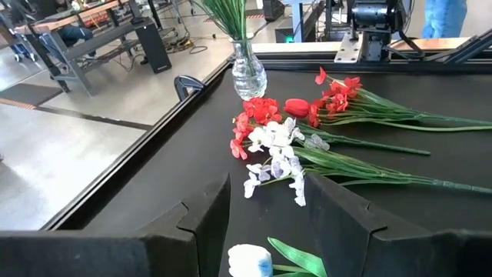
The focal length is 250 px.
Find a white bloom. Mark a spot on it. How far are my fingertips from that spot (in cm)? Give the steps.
Where the fingertips would meet: pixel (270, 184), depth ≈ 11.0 cm
White bloom: pixel (250, 258), depth ≈ 24.1 cm
Ahead = object depth - fingertip depth = 24.1 - 11.0 = 13.1 cm
Right of the fingertips ≈ -0.8 cm
Down from the fingertips ≈ 9.5 cm
Total distance = sqrt(ahead^2 + right^2 + down^2) = sqrt(13.1^2 + (-0.8)^2 + 9.5^2) = 16.2 cm
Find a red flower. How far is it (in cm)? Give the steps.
Location: (296, 108)
Edges: (284, 108), (308, 108)
Apparent span = 308 - 284 = 24 px
Physical span ≈ 4.3 cm
Distance = focal length * physical span / apparent span = 250 * 4.3 / 24 = 44.8 cm
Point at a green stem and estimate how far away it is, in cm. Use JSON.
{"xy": [472, 128], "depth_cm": 36.0}
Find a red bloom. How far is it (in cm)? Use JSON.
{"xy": [320, 78], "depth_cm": 45.3}
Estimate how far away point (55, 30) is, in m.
2.78
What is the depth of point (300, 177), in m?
0.32
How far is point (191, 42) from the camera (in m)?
3.96
